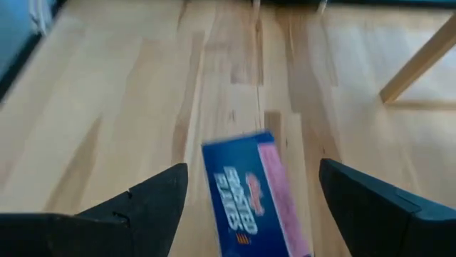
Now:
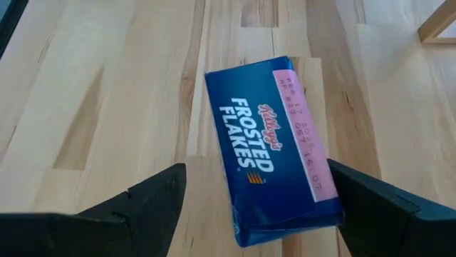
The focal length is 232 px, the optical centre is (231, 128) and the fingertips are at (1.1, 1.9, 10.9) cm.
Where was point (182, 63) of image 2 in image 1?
[177, 113]
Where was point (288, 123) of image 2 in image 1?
[270, 192]
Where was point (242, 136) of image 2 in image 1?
[232, 201]
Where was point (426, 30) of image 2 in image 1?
[386, 93]
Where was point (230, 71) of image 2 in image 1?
[223, 144]
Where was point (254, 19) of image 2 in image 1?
[242, 77]
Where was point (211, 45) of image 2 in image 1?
[203, 100]
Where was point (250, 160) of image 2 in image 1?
[238, 223]
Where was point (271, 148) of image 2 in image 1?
[255, 213]
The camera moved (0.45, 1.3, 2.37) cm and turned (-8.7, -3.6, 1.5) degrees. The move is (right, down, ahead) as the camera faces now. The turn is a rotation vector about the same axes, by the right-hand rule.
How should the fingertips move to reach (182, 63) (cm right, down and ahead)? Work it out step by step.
Same point in image 1: (177, 113)
Lens distortion: small
With the camera's turn undone = (177, 113) rotated by (8.7, 3.6, -1.5) degrees = (190, 79)
Parallax in y = 79 − 63 = 16 px
Pixels from centre = 79 − 128 = -49 px
Depth = (focal length × move down − pixels from centre × move ahead) ÷ parallax = (232 × 1.3 − (-49) × 2.37) ÷ 16 = (301.6 − (-116.13)) ÷ 16 = 417.73 ÷ 16 = 26.1 cm
Right of the camera = (x − centre x) × depth ÷ focal length = (182 − 231) × 26.1 ÷ 232 = -5.5 cm
Down from the camera = (y − centre y) × depth ÷ focal length = (63 − 128) × 26.1 ÷ 232 = -7.3 cm
From the fingertips = (right, down, depth) − fingertips = (-5.5, -7.3, 26.1) − (1.1, 1.9, 10.9) = (-6.6, -9.2, 15.2) cm
Is that point where the fingertips would close? no
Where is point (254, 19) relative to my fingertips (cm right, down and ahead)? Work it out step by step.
Same point in image 1: (242, 77)
Lens distortion: small
With the camera's turn undone = (242, 77) rotated by (8.7, 3.6, -1.5) degrees = (256, 38)
Parallax in y = 38 − 19 = 19 px
Pixels from centre = 38 − 128 = -90 px
Depth = (focal length × move down − pixels from centre × move ahead) ÷ parallax = (232 × 1.3 − (-90) × 2.37) ÷ 19 = (301.6 − (-213.3)) ÷ 19 = 514.9 ÷ 19 = 27.1 cm
Right of the camera = (x − centre x) × depth ÷ focal length = (254 − 231) × 27.1 ÷ 232 = 2.7 cm
Down from the camera = (y − centre y) × depth ÷ focal length = (19 − 128) × 27.1 ÷ 232 = -12.7 cm
From the fingertips = (right, down, depth) − fingertips = (2.7, -12.7, 27.1) − (1.1, 1.9, 10.9) = (1.6, -14.6, 16.2) cm
Is that point where the fingertips would close? no
